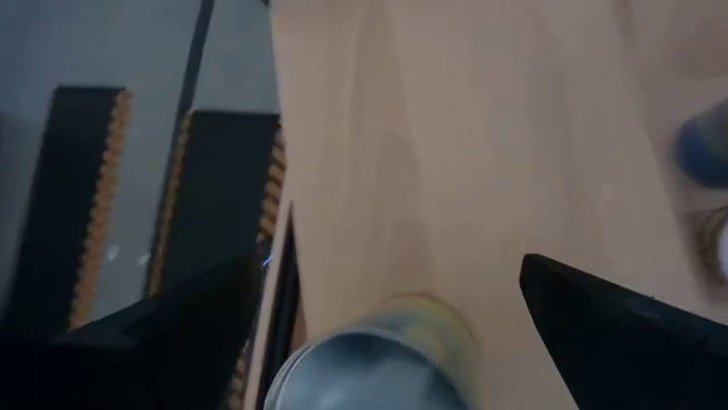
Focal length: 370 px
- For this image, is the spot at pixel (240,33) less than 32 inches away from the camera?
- No.
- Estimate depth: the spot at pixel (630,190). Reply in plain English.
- It's 6.9 inches away.
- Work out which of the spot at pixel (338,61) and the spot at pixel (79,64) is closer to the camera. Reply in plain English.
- The spot at pixel (338,61) is closest.
